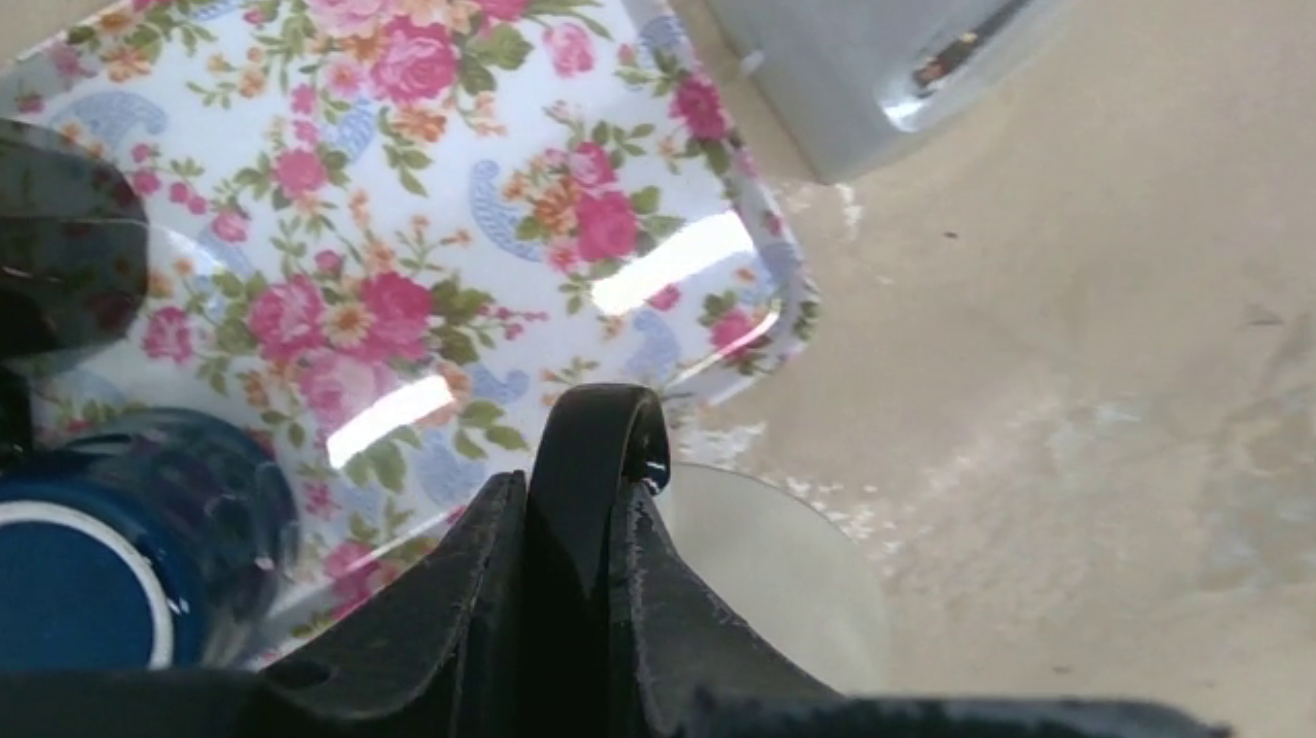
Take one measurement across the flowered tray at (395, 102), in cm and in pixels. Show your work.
Physical size ≈ 26.0 cm
Edge pixels: (41, 417), (692, 51)
Size in the image = √((692 - 41)² + (417 - 51)²) = 747 px
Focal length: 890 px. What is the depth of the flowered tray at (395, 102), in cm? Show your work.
Distance from the camera = focal length × physical size / size in the image = 890 × 26.0 / 747 = 31.0 cm
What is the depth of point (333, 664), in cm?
7.3
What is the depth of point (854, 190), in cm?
32.7
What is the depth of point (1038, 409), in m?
0.341
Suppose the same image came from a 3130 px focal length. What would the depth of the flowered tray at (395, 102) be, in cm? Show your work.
Distance from the camera = focal length × physical size / size in the image = 3130 × 26.0 / 747 = 108.9 cm
